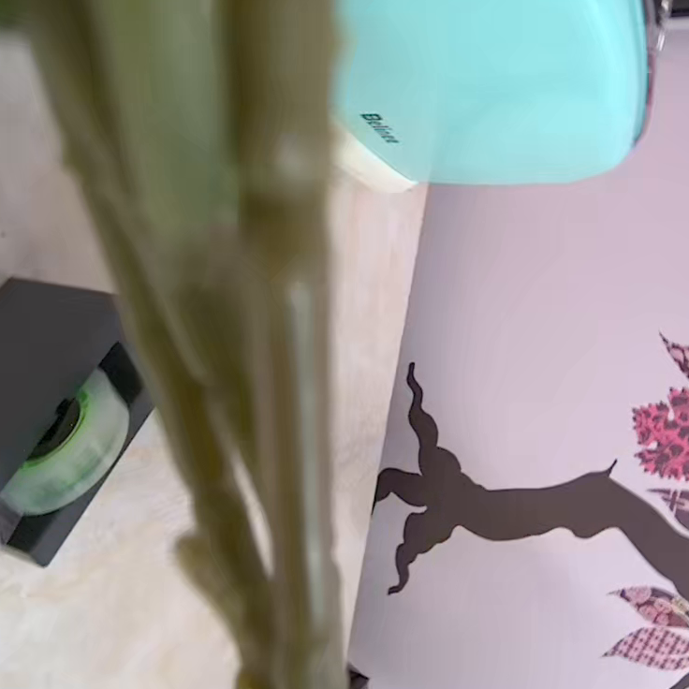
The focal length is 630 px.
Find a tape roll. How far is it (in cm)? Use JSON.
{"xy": [77, 450], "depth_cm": 19.3}
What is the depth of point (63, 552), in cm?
28.5
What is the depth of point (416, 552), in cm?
73.4
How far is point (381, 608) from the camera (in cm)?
75.2
